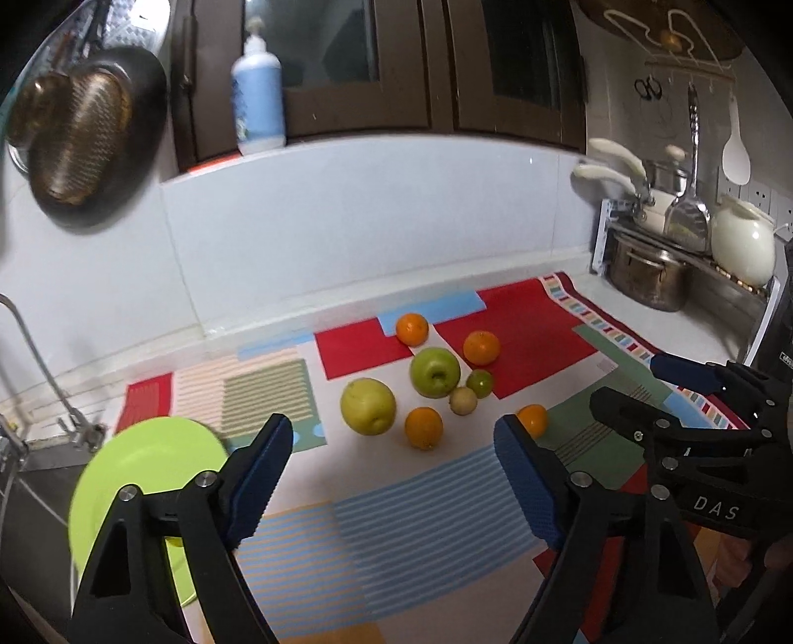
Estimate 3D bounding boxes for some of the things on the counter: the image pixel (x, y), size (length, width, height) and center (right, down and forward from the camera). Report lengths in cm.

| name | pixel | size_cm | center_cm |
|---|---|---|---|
| orange fruit | [424, 426] | [2.8, 2.6, 2.8] | [2.3, 9.3, 24.2] |
| green apple | [368, 406] | [4.6, 3.3, 4.4] | [-2.4, 7.7, 25.7] |
| small beige fruit | [463, 401] | [2.3, 1.6, 2.2] | [6.1, 7.6, 27.1] |
| green apple | [434, 372] | [4.7, 2.9, 4.4] | [3.7, 5.3, 28.9] |
| green lime | [481, 381] | [2.4, 2.0, 2.4] | [8.2, 6.3, 28.7] |

